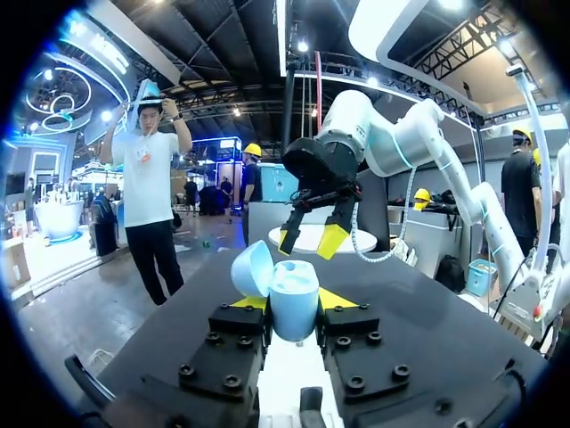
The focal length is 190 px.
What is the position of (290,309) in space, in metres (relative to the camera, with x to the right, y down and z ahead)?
(-0.001, 0.044, 0.083)

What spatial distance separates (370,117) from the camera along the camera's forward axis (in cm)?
33.2

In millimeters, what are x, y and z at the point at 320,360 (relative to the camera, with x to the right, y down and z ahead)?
(35, 186, 192)

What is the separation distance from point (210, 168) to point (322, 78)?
4180 mm

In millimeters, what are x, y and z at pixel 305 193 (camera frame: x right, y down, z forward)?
(19, -40, 309)

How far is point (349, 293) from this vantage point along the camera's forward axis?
0.389 meters

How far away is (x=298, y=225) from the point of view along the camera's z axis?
12.04 inches

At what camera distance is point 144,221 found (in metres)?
0.832

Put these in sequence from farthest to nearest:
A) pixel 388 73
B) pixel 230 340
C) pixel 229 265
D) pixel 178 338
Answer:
pixel 388 73 → pixel 229 265 → pixel 178 338 → pixel 230 340

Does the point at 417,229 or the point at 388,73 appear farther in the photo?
the point at 388,73

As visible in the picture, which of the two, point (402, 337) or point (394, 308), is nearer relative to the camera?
point (402, 337)

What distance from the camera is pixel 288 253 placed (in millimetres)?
289

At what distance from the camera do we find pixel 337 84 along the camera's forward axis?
359.6 centimetres

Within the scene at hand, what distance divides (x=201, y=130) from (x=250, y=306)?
727.3 centimetres

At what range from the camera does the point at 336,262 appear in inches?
23.47

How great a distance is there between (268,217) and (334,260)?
883 millimetres

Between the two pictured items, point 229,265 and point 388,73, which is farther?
point 388,73

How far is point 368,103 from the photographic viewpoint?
341 millimetres

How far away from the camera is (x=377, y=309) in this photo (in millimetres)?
315

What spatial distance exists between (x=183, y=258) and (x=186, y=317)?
2.362m

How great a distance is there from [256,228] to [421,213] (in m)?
1.773

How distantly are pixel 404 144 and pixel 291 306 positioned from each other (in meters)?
0.358

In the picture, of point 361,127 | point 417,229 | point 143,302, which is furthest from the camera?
point 417,229
